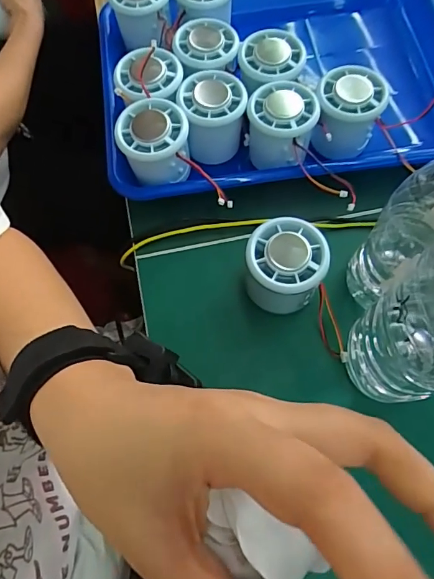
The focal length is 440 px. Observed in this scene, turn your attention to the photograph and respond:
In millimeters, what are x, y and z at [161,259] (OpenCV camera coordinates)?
(-46, -26, 368)

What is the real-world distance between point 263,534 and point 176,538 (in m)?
0.028

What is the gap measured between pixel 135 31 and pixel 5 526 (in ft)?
1.364

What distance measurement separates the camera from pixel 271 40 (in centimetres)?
36.0

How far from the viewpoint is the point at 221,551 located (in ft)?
0.501

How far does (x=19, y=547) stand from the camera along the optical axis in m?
0.244

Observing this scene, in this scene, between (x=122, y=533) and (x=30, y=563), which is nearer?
(x=122, y=533)

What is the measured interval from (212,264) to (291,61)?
179mm

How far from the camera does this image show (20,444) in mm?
243

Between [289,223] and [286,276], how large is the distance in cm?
3.9

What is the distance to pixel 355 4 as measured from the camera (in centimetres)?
45.9

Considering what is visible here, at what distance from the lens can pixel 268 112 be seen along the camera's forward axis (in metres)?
0.342

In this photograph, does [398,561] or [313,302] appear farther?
[313,302]

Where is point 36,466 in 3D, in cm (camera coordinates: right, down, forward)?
(-12.2, 12.0, 29.8)

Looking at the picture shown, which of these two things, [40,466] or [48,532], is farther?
[40,466]

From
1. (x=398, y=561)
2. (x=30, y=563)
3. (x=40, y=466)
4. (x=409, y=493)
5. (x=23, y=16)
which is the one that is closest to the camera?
(x=398, y=561)

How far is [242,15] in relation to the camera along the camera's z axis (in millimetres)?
455

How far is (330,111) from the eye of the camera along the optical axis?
1.121 feet

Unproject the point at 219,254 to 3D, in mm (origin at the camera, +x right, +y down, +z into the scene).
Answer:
(2, -30, 369)

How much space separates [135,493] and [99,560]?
26.6cm

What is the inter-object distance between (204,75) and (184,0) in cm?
9.5

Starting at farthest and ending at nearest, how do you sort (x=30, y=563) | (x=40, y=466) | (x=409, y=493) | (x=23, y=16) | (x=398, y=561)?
1. (x=23, y=16)
2. (x=40, y=466)
3. (x=30, y=563)
4. (x=409, y=493)
5. (x=398, y=561)

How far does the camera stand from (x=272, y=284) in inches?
11.64
